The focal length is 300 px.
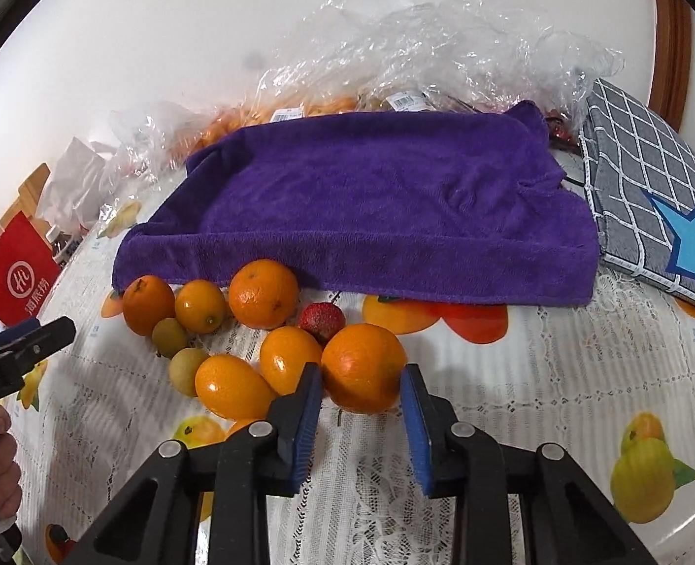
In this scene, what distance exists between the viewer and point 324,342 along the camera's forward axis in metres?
0.149

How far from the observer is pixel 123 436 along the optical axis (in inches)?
5.35

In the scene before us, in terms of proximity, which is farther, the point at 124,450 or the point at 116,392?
the point at 116,392

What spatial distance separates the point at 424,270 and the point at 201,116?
419 millimetres

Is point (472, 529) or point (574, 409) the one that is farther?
point (574, 409)

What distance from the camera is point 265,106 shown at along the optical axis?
37.6cm

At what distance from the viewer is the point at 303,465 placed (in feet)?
0.235

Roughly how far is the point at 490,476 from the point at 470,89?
1.246 ft

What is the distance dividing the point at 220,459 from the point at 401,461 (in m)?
0.085

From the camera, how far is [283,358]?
0.133 metres

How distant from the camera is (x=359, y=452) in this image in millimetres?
122

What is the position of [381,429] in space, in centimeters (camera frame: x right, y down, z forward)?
(1.5, 6.8, 12.8)

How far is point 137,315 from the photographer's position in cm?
16.8

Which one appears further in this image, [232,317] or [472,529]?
[232,317]

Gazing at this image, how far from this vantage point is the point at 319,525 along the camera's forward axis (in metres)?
0.101

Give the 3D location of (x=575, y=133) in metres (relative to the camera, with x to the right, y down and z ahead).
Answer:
(0.244, -0.166, 0.231)

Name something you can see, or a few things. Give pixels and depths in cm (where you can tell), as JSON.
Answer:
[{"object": "red strawberry", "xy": [321, 318], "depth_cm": 15.3}, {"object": "purple towel", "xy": [380, 202], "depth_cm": 23.0}, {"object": "grey checked cushion", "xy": [660, 191]}]

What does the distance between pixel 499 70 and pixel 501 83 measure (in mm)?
17
